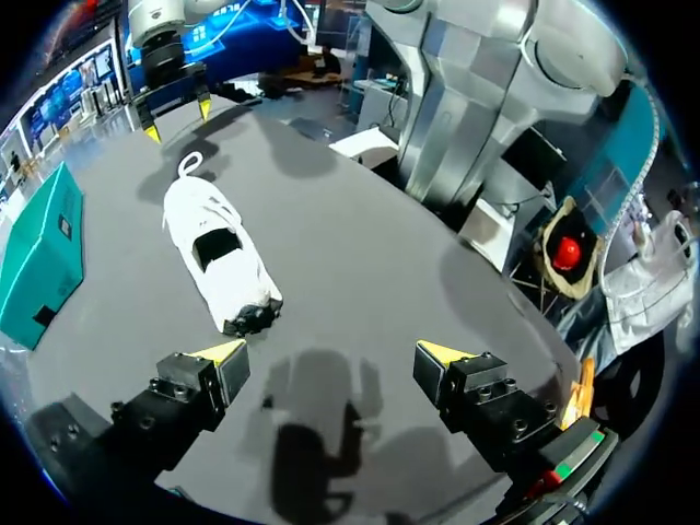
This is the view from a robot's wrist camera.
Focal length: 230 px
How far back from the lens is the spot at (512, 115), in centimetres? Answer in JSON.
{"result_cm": 37.6}

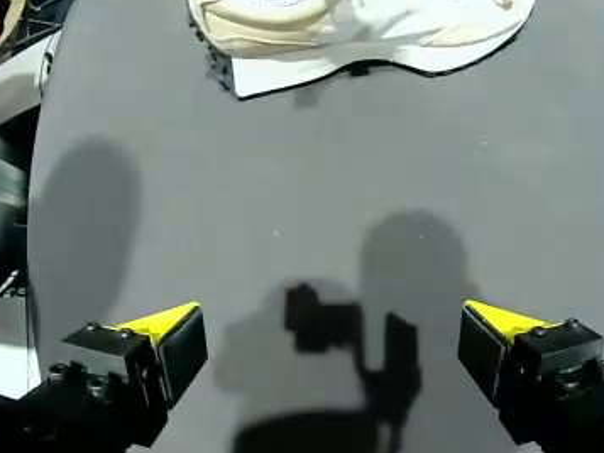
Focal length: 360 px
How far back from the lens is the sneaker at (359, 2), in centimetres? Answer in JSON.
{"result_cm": 18.9}

